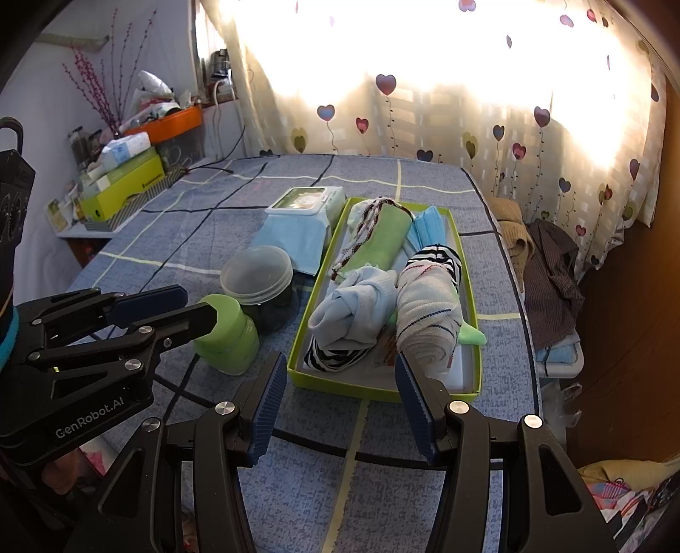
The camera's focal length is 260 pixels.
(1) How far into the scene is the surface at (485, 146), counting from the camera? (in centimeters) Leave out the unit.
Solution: 54.0
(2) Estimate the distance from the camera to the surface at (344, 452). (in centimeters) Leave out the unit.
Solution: 17.0
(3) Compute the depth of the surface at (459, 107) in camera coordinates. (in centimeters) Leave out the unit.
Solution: 51.3
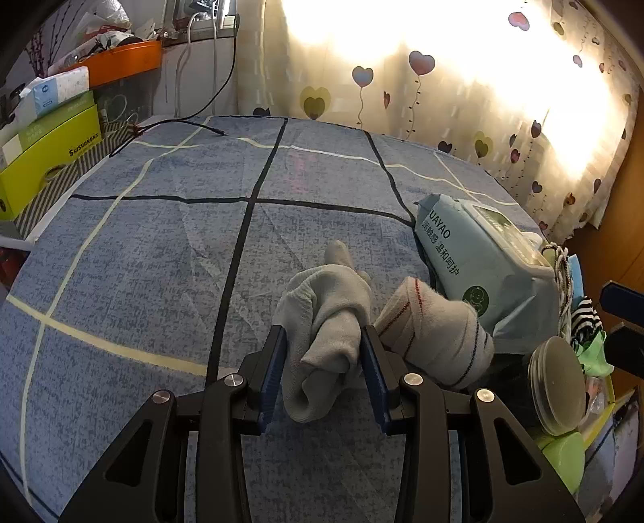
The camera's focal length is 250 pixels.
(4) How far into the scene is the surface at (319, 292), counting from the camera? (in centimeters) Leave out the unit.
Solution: 11.8
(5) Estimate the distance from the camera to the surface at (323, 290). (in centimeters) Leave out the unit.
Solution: 11.8
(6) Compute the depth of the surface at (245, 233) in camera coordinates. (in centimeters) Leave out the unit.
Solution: 19.7
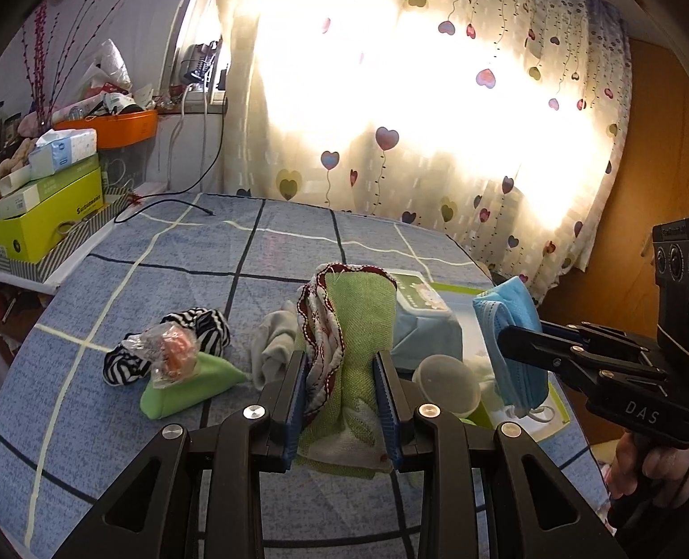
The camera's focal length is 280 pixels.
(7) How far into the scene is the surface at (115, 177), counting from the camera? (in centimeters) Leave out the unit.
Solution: 45.9
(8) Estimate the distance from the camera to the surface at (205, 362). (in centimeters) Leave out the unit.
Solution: 21.1
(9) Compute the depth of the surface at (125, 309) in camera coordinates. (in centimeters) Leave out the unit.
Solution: 25.3
